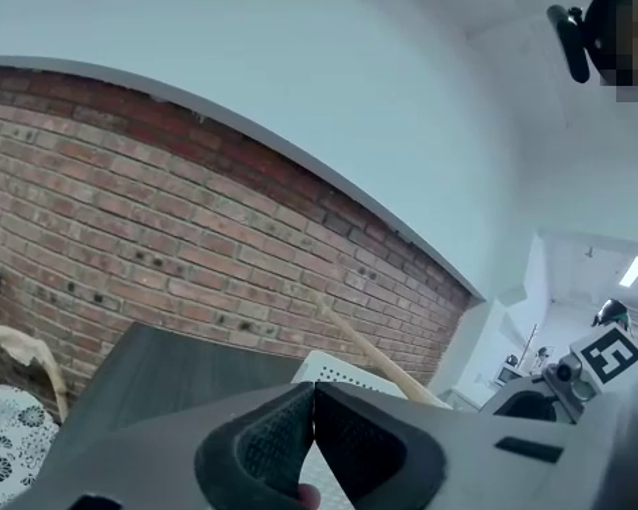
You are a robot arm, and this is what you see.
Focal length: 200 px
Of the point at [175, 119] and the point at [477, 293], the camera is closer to the point at [175, 119].
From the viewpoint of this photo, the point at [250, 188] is 64.3cm away.
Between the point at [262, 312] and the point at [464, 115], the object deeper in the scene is the point at [464, 115].
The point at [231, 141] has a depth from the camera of 59.5cm.
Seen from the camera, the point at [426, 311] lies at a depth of 114.6cm.
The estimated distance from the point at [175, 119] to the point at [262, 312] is 71.0cm.
